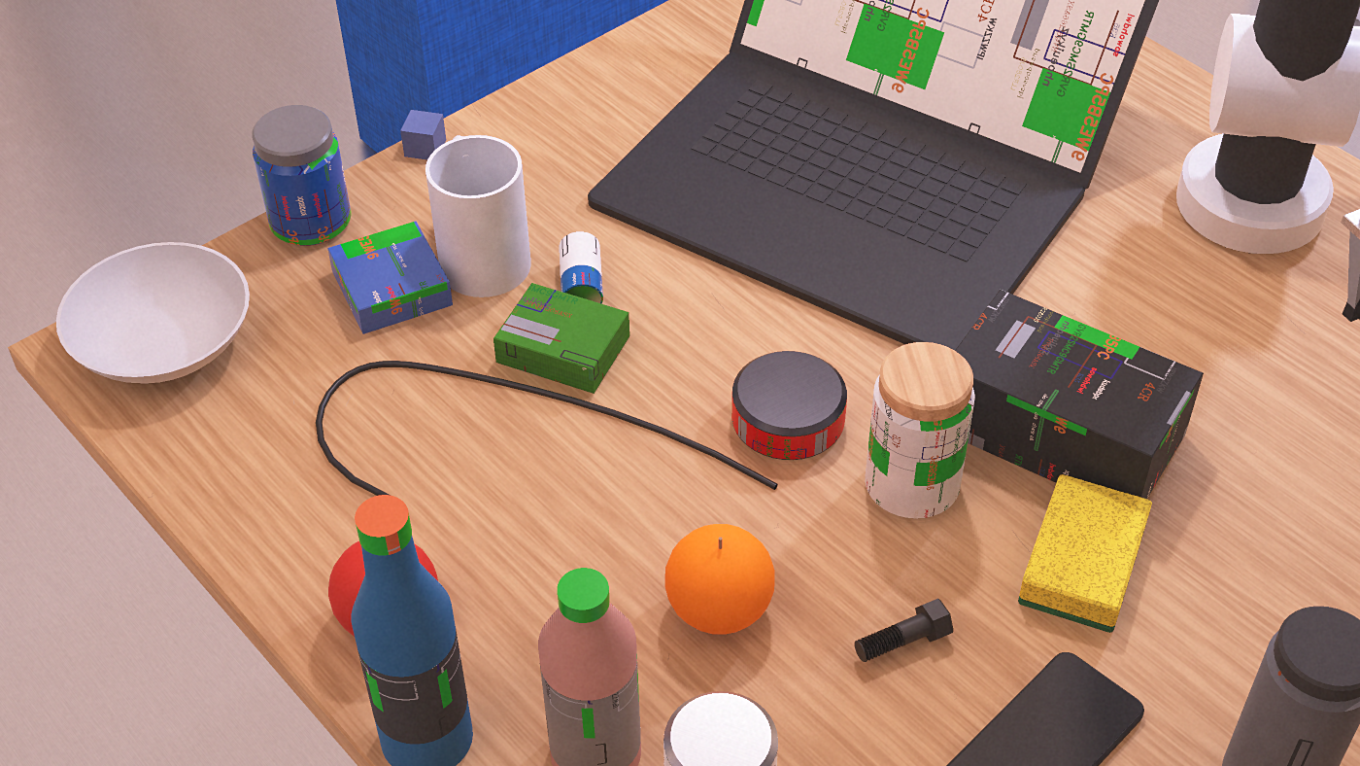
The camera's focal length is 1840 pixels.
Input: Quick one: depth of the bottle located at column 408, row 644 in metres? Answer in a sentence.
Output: It's roughly 1.07 metres from the lens.
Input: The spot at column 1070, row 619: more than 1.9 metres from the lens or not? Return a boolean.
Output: False
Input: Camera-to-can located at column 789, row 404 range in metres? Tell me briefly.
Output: 1.35 metres.
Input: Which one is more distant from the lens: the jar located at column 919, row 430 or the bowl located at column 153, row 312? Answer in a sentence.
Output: The bowl sits farther back.
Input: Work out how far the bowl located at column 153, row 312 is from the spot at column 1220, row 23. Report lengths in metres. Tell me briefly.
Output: Somewhere around 1.99 metres.
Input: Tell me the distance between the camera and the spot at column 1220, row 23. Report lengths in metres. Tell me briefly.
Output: Roughly 2.90 metres.
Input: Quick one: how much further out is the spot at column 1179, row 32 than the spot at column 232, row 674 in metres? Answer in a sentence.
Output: My estimate is 0.80 metres.
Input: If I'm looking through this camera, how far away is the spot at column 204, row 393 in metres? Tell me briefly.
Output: Depth: 1.41 metres.
